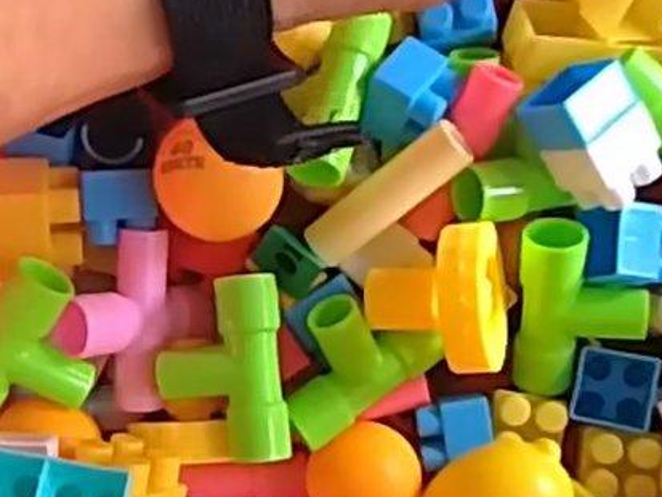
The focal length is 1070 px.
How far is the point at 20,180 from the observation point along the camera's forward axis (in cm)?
32.3

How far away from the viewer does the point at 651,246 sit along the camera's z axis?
1.080 feet

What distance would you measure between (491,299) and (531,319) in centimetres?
2.1

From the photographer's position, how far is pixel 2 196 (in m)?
0.315

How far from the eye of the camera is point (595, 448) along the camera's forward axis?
1.122ft

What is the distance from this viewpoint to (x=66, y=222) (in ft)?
1.065

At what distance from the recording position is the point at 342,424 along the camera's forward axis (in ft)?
1.095

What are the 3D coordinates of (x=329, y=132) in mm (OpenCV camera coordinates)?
(-1, -23, 224)

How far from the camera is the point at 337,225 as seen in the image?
342 mm

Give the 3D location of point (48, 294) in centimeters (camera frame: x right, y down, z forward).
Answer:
(-8.3, 1.4, 30.9)

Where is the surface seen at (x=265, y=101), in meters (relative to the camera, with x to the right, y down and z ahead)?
(-0.016, -0.033, 0.250)

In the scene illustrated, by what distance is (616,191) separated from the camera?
1.053ft

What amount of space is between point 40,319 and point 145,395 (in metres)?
0.044

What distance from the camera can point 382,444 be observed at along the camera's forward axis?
0.340 meters
